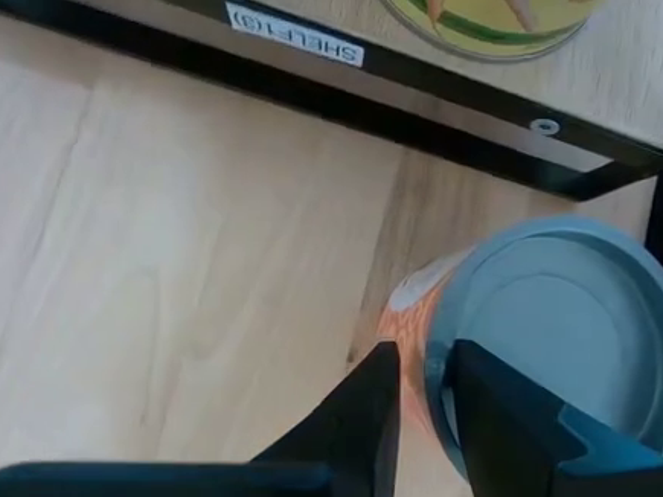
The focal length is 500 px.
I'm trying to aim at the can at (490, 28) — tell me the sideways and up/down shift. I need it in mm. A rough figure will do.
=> Right: 16 mm / up: 70 mm
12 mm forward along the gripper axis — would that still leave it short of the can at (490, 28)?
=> Yes
